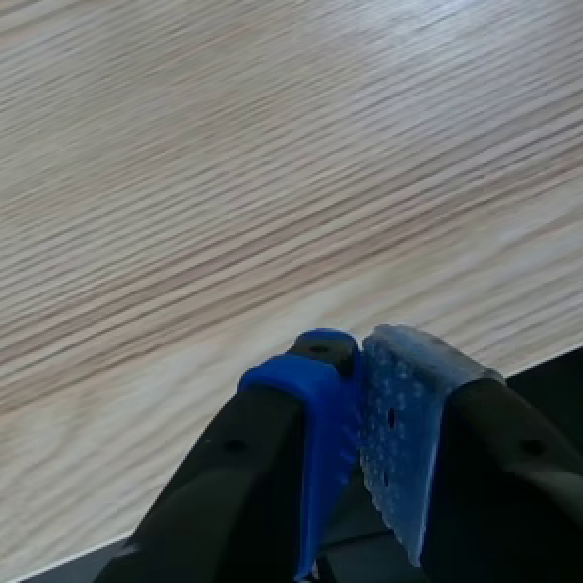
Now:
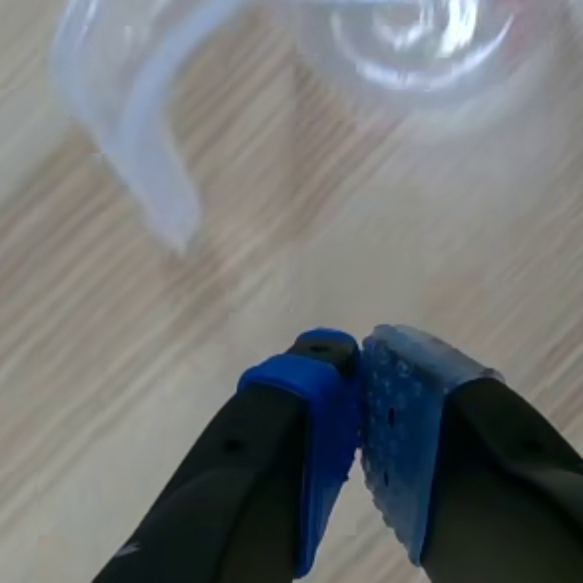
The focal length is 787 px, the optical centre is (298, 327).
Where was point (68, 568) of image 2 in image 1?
out of view
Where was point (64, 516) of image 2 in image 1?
out of view
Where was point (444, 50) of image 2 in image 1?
out of view
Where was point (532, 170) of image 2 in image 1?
out of view
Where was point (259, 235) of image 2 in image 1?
out of view
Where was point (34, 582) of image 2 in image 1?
out of view
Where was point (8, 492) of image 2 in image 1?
out of view
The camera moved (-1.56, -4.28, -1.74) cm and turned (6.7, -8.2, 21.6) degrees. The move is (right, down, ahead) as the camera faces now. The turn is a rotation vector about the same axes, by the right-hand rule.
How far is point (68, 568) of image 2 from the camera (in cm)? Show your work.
Same point in image 1: out of view, so can't triangulate
Depth by eye: about 22.0 cm
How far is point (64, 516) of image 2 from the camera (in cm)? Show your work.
Same point in image 1: out of view, so can't triangulate
Depth by eye: about 22.3 cm
